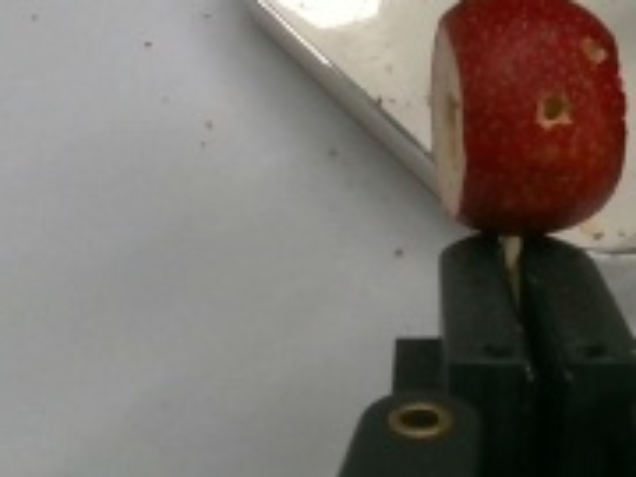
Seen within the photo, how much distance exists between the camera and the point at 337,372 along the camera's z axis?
150mm

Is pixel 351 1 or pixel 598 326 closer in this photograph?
pixel 598 326

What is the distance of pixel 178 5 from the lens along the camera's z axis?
221mm

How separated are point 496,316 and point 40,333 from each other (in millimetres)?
105

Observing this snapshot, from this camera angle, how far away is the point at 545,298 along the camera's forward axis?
3.27 inches

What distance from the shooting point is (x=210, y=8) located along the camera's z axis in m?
0.220

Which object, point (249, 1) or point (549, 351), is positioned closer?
point (549, 351)

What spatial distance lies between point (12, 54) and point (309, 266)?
0.331 feet

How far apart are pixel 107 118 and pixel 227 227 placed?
4.5cm

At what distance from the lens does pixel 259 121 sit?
0.192 meters

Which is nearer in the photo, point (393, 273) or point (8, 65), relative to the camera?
point (393, 273)

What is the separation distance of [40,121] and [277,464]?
104 mm

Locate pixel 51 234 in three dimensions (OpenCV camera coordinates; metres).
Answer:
(-0.056, -0.001, 0.172)

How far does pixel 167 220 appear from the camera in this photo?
174 millimetres

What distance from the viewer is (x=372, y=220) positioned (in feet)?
0.567

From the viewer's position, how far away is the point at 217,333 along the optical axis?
156mm

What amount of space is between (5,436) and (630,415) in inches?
4.56

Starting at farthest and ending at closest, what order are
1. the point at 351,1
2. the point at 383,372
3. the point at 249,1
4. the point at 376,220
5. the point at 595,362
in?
1. the point at 351,1
2. the point at 249,1
3. the point at 376,220
4. the point at 383,372
5. the point at 595,362

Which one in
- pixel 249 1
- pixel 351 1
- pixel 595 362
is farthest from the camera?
pixel 351 1

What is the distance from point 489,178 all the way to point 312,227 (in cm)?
9.0

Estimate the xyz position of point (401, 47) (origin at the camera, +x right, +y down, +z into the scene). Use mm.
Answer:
(23, -51, 206)

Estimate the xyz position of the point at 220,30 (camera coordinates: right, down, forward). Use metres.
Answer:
(-0.025, -0.056, 0.214)

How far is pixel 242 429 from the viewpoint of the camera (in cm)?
14.3
